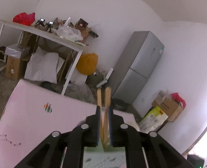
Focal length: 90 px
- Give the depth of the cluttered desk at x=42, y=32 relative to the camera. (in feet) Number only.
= 2.0
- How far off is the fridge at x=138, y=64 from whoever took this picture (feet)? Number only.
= 5.7
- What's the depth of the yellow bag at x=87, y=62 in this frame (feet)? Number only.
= 5.3
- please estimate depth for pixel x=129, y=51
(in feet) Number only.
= 6.3
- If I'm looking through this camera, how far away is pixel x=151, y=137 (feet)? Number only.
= 0.2
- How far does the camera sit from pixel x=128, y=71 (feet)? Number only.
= 5.7
